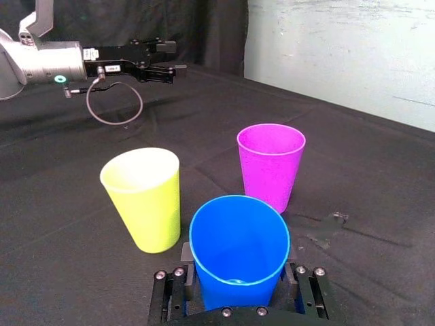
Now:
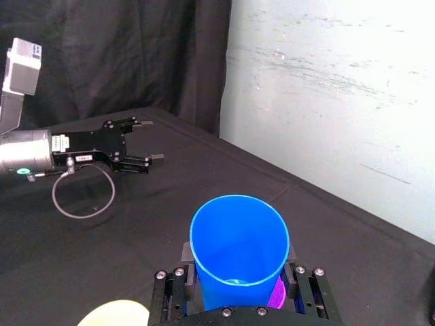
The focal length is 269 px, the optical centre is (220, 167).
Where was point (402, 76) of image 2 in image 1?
out of view
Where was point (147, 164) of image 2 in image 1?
[171, 72]
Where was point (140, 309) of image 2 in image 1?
[165, 153]
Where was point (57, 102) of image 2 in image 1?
hidden
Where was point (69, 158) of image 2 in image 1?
[99, 67]
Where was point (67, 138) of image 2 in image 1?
[97, 50]
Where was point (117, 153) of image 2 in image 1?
[142, 62]
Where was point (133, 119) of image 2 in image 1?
[157, 39]
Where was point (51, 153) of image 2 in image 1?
[84, 61]
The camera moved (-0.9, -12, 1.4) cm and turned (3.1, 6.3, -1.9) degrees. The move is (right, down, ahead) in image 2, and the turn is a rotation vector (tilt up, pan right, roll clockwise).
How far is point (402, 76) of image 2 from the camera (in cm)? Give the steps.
In image 1: out of view, so can't triangulate
Depth by eye ≈ 58.3 cm
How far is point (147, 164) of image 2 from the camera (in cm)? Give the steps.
In image 1: (171, 72)
Lens distortion: small
Without the rotation = (171, 72) rotated by (-3.1, -6.3, 1.9) degrees = (144, 84)
Parallax in y = 84 − 164 = -80 px
Pixels from centre = 84 − 167 = -83 px
Depth = (focal length × move down − pixels from centre × move ahead) ÷ parallax = (269 × (-12) − (-83) × 1.4) ÷ (-80) = (-3228 − (-116.2)) ÷ (-80) = -3111.8 ÷ (-80) = 38.9 cm
